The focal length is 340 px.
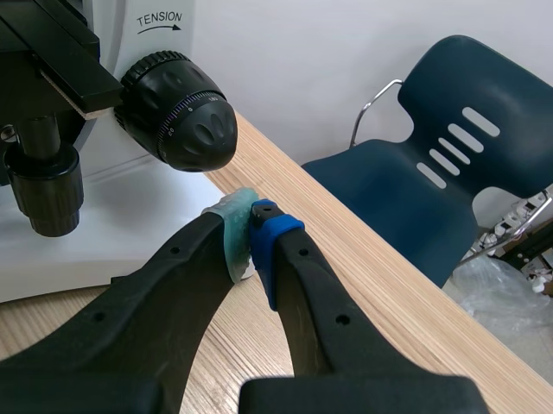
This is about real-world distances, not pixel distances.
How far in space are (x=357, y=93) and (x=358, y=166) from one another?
26.4 cm

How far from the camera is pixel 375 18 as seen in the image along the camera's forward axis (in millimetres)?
925

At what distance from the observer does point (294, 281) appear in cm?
8.3

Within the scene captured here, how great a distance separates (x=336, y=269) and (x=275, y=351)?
0.337ft

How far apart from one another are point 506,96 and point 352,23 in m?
0.444

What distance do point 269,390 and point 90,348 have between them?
0.034 metres

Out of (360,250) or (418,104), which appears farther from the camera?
(418,104)

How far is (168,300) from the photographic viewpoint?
79 millimetres

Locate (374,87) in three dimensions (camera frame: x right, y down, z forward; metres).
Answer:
(0.289, -0.369, 1.053)

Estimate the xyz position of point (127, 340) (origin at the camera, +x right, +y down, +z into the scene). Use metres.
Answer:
(-0.030, 0.026, 0.064)

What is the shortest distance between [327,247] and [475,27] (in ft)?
2.996

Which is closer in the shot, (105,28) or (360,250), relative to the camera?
(105,28)

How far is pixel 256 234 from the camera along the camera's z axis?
0.380 feet

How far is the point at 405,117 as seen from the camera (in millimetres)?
1054

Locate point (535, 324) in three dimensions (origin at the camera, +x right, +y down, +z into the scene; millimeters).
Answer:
(1039, 491, 1368)

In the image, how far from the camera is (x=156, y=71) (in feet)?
0.561

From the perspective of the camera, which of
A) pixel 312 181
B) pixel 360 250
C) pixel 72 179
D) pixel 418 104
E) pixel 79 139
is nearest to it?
pixel 72 179

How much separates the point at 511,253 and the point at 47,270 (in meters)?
1.695

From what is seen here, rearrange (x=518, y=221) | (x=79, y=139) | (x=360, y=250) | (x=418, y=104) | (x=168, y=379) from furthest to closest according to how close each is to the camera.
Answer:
(x=518, y=221)
(x=418, y=104)
(x=360, y=250)
(x=79, y=139)
(x=168, y=379)

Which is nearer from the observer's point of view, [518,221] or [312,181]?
[312,181]

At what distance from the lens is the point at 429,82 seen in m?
0.899

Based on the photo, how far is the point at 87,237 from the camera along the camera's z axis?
19.8 cm

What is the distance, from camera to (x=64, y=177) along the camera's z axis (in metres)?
0.143
